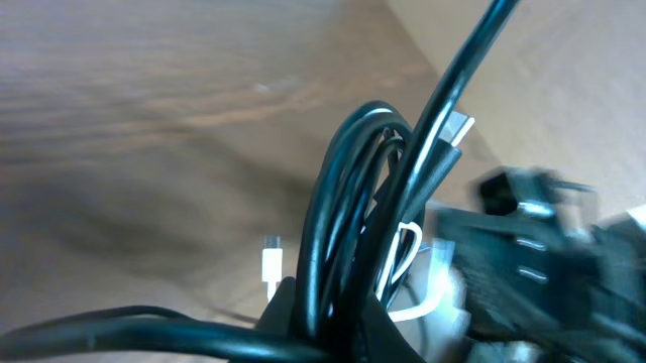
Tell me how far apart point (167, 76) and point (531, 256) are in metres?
0.376

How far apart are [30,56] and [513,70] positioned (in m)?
0.784

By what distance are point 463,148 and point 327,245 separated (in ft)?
2.282

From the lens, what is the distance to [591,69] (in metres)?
0.609

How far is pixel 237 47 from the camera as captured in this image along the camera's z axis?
44.2 cm

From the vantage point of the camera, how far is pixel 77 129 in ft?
0.929

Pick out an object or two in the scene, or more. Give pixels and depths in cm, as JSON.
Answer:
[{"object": "white plug", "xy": [272, 264], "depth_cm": 33.1}]

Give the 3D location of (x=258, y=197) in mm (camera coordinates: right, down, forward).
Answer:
(-73, 17, 358)

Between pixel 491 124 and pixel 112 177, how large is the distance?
755mm

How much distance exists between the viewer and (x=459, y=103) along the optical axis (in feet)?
2.580

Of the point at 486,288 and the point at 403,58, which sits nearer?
the point at 486,288

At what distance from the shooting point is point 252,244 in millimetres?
329

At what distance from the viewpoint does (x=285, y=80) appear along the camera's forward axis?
46.8cm

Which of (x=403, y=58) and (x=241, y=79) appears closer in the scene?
(x=241, y=79)

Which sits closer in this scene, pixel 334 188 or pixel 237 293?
pixel 334 188

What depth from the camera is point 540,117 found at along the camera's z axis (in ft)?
2.268

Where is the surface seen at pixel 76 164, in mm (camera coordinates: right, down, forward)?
(-208, -14, 271)

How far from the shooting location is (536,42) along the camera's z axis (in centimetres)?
64.8
